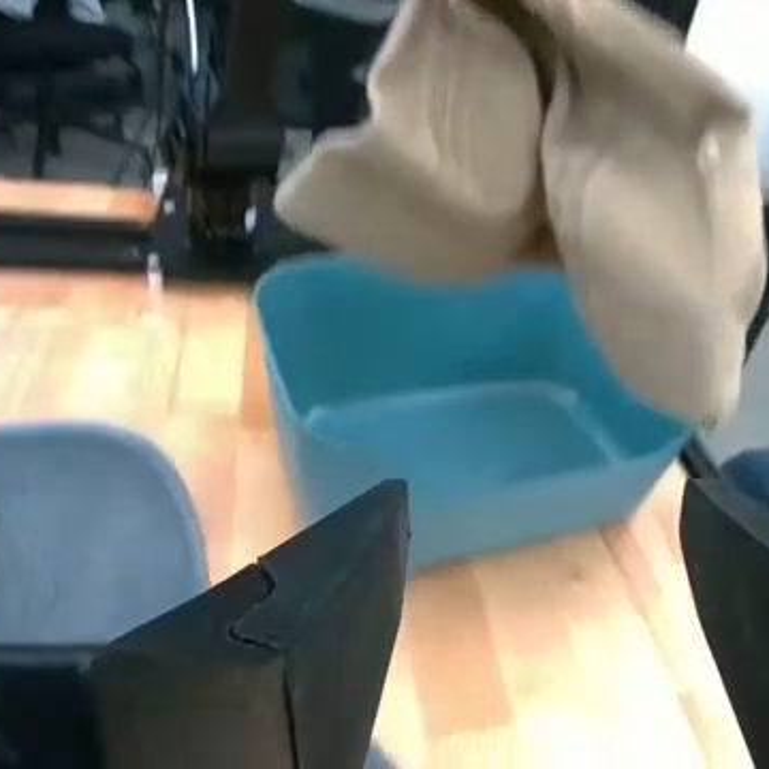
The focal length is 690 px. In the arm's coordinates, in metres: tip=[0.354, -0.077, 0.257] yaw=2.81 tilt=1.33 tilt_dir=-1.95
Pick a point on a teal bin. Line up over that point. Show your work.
Teal bin: at (438, 428)
Spot straight below the gripper: below the image
Offset right in the image ≈ -0.003 m
Offset up in the image ≈ 0.352 m
Image right, in the arm's axes = (cos(yaw), sin(yaw)) = (cos(2.81), sin(2.81)) = (-0.946, 0.326)
Image up, in the arm's axes = (-sin(yaw), cos(yaw)) = (-0.326, -0.946)
Move = offset right * image right + offset up * image up = -0.003 * (-0.946, 0.326) + 0.352 * (-0.326, -0.946) = (-0.112, -0.334) m
New position = tip + move = (0.354, -0.077) + (-0.112, -0.334) = (0.242, -0.411) m
Length of the move = sqrt((-0.112)^2 + (-0.334)^2) = 0.352 m
Lined up to begin with (within 0.02 m)? 0.352 >= 0.02, so no
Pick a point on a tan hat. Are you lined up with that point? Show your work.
Tan hat: at (545, 174)
Spot straight below the gripper: below the image
Offset right in the image ≈ 0.006 m
Offset up in the image ≈ 0.137 m
Image right, in the arm's axes = (cos(yaw), sin(yaw)) = (cos(2.81), sin(2.81)) = (-0.946, 0.326)
Image up, in the arm's axes = (-sin(yaw), cos(yaw)) = (-0.326, -0.946)
Move = offset right * image right + offset up * image up = 0.006 * (-0.946, 0.326) + 0.137 * (-0.326, -0.946) = (-0.050, -0.128) m
New position = tip + move = (0.354, -0.077) + (-0.050, -0.128) = (0.304, -0.205) m
Length of the move = sqrt((-0.050)^2 + (-0.128)^2) = 0.137 m
Lined up (within 0.02 m)? 0.137 >= 0.02, so no
